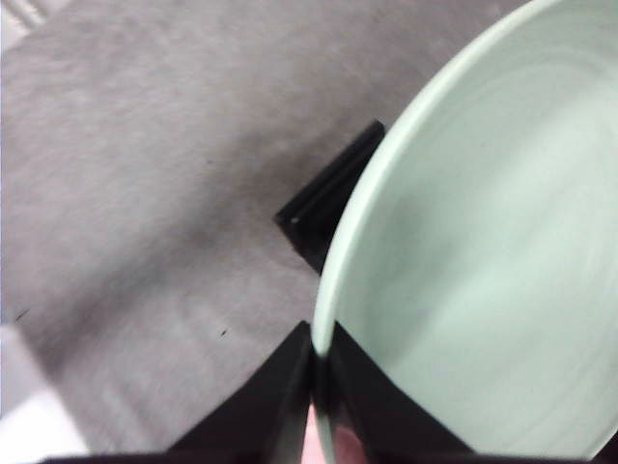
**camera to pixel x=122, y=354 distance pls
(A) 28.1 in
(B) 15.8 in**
B

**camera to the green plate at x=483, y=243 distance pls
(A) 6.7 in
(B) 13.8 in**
A

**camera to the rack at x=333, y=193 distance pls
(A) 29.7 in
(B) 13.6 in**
B

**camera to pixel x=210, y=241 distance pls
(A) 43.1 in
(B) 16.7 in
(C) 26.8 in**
B

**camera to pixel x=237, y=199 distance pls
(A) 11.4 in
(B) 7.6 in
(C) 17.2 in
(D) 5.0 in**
C

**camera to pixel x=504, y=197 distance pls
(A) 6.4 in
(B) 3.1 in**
A

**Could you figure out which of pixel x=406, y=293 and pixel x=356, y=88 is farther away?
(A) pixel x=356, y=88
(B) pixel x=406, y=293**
A

